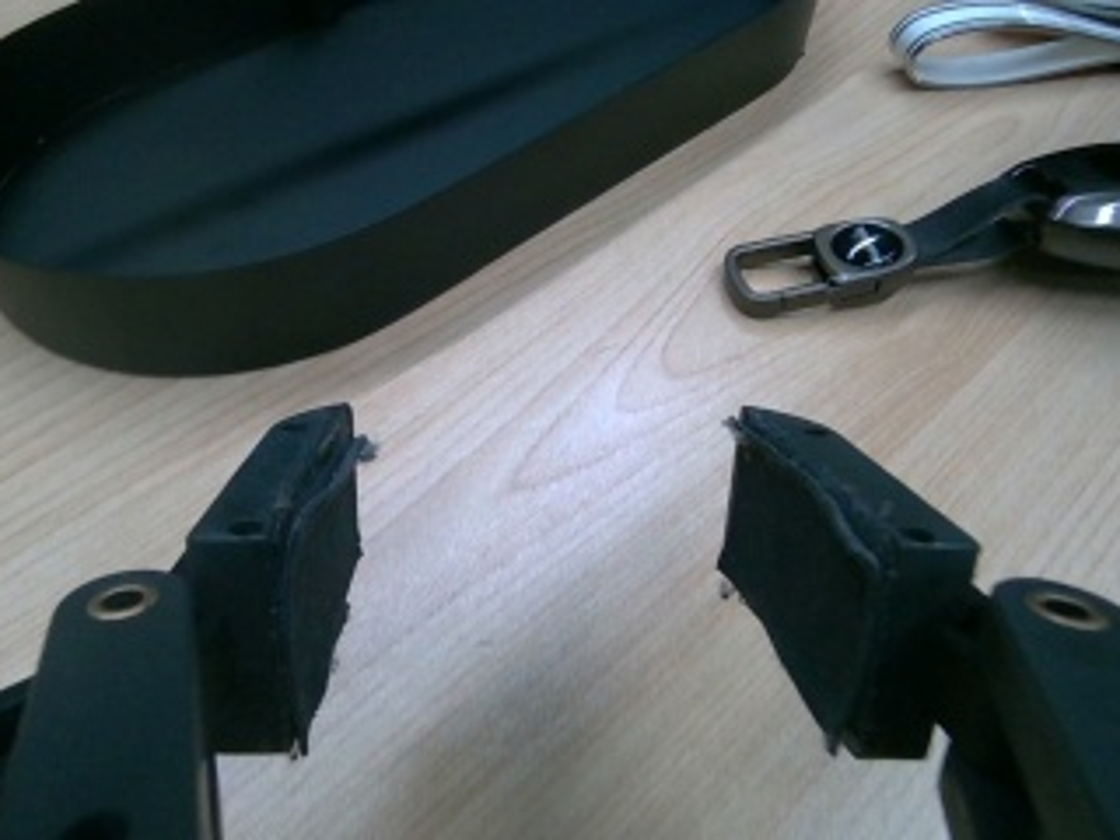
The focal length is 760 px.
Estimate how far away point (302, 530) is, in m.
0.07
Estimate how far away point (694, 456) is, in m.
0.15
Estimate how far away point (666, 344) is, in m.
0.17
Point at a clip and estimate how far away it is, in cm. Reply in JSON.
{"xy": [855, 253], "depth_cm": 17.8}
